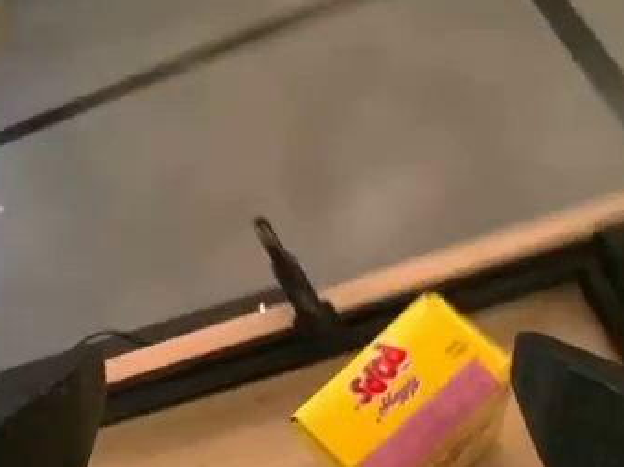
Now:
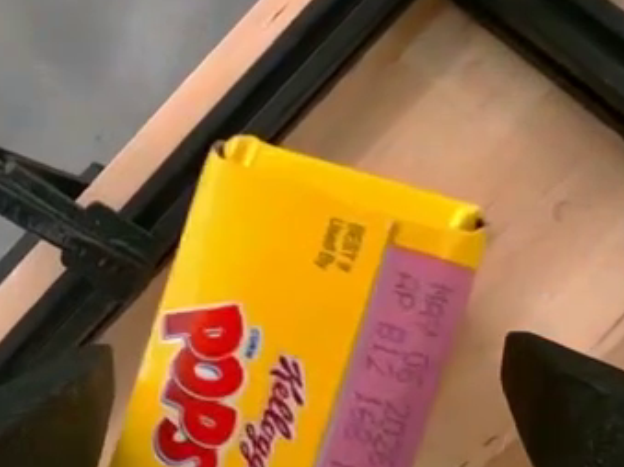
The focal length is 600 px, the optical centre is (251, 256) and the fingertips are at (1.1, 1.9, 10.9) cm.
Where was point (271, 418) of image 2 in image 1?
[399, 395]
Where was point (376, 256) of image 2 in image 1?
[467, 359]
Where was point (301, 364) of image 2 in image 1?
[420, 381]
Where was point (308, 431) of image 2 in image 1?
[411, 405]
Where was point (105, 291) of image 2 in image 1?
[305, 350]
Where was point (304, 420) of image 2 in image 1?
[412, 401]
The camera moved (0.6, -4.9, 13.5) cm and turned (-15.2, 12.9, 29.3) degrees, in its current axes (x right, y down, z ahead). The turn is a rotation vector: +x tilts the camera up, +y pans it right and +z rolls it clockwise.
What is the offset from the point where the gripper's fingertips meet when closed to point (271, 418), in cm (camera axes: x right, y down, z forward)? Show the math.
Same point in image 1: (399, 395)
Lens distortion: small
Corrected for the turn = (399, 395) rotated by (15.2, -12.9, -29.3) degrees = (272, 185)
Parallax in y = 185 - 418 = -233 px
Pixels from centre = 185 - 256 = -71 px
Depth = (focal length · move down - pixels from centre · move ahead) / parallax = (600 · (-4.9) - (-71) · 13.5) / (-233) = (-2940 - (-958.5)) / (-233) = -1981.5 / (-233) = 8.5 cm
Right of the camera = (x - centre x) · depth / focal length = (271 - 251) · 8.5 / 600 = 0.3 cm
Down from the camera = (y - centre y) · depth / focal length = (418 - 256) · 8.5 / 600 = 2.3 cm
From the fingertips = (right, down, depth) - fingertips = (0.3, 2.3, 8.5) - (1.1, 1.9, 10.9) = (-0.8, 0.4, -2.4) cm
Is that point where the fingertips would close? yes
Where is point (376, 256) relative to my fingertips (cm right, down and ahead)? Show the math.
Same point in image 1: (467, 359)
Lens distortion: small
Corrected for the turn = (467, 359) rotated by (15.2, -12.9, -29.3) degrees = (312, 123)
Parallax in y = 123 - 256 = -133 px
Pixels from centre = 123 - 256 = -133 px
Depth = (focal length · move down - pixels from centre · move ahead) / parallax = (600 · (-4.9) - (-133) · 13.5) / (-133) = (-2940 - (-1795.5)) / (-133) = -1144.5 / (-133) = 8.6 cm
Right of the camera = (x - centre x) · depth / focal length = (376 - 251) · 8.6 / 600 = 1.8 cm
Down from the camera = (y - centre y) · depth / focal length = (256 - 256) · 8.6 / 600 = 0.0 cm
From the fingertips = (right, down, depth) - fingertips = (1.8, 0.0, 8.6) - (1.1, 1.9, 10.9) = (0.7, -1.9, -2.3) cm
Is that point where the fingertips would close? no
